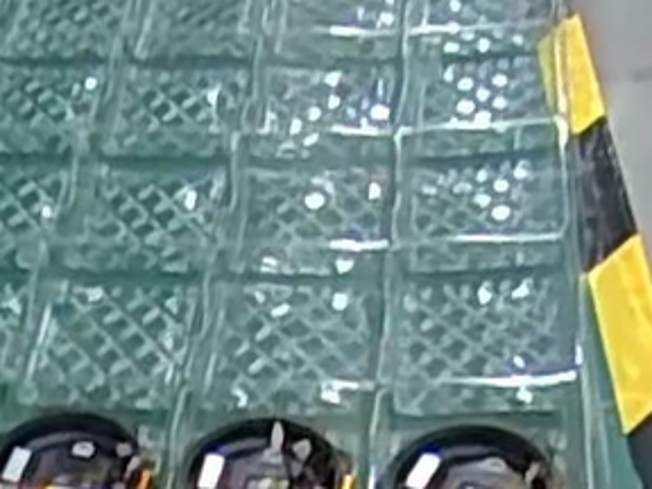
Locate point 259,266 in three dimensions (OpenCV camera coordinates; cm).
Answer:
(-2.3, 0.7, 54.3)

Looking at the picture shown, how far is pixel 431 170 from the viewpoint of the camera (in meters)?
0.581

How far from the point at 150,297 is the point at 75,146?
0.093 m

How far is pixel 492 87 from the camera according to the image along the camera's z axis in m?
0.629

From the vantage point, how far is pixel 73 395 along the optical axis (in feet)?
1.622

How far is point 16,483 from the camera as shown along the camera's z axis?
454mm

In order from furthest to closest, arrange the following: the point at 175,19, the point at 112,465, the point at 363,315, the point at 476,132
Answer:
the point at 175,19 > the point at 476,132 > the point at 363,315 > the point at 112,465

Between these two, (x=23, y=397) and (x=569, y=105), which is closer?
(x=23, y=397)

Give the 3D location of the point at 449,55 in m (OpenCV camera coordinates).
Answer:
(0.050, -0.076, 0.644)

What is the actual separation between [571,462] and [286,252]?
13.4 centimetres

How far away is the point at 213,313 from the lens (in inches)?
20.67

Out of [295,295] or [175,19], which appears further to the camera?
[175,19]

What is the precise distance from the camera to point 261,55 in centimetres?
64.9

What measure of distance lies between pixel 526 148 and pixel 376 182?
0.057 meters

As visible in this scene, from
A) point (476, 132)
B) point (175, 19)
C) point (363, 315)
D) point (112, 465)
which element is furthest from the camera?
point (175, 19)

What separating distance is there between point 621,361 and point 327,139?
0.522 ft

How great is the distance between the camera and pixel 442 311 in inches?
20.51

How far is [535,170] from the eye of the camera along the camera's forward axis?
1.910 feet

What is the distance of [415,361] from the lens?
0.507 m

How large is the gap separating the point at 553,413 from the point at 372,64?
215 millimetres

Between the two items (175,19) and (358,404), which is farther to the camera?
(175,19)

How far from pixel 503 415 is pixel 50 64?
0.278m

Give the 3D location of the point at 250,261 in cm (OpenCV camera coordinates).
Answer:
(-2.6, 0.6, 54.4)
